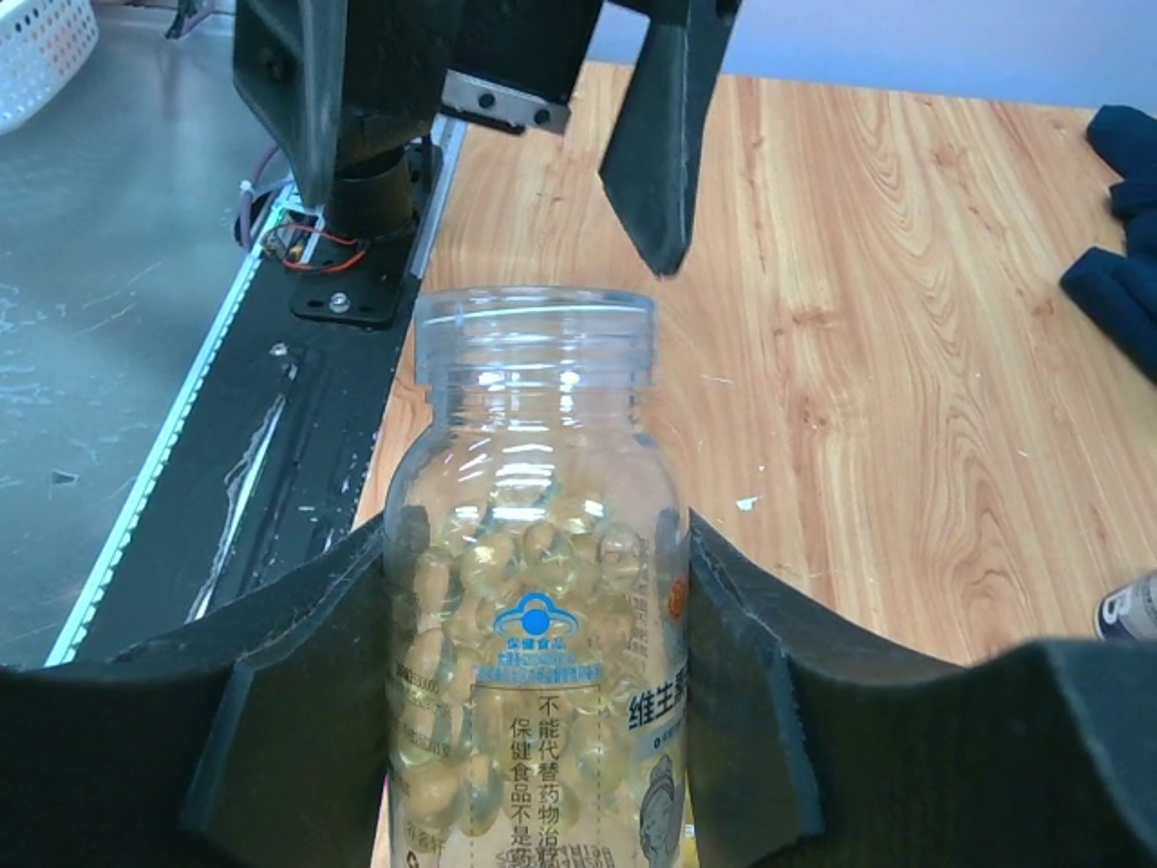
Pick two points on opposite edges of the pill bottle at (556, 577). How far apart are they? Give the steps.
Actual size: about 4.4 cm
Endpoints: (389, 577), (686, 577)
Apparent size = 686 - 389 = 297 px
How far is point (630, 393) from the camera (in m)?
0.103
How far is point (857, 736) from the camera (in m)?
0.049
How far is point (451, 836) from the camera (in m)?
0.096
